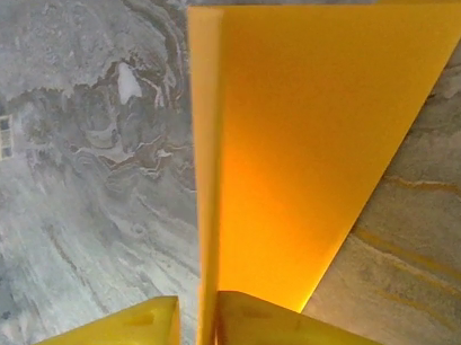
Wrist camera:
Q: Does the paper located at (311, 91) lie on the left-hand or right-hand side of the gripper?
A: Right.
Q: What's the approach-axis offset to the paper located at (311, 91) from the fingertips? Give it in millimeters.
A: 14 mm.
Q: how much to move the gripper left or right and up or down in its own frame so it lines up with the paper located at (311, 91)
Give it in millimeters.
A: Right by 22 mm, then up by 45 mm.
